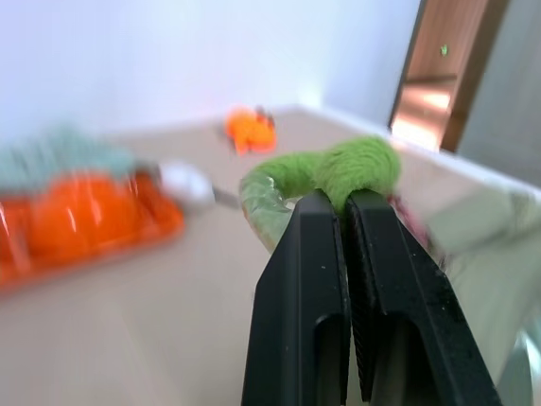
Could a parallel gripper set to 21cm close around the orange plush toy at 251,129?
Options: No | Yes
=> Yes
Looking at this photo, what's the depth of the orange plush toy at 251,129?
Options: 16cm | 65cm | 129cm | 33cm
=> 65cm
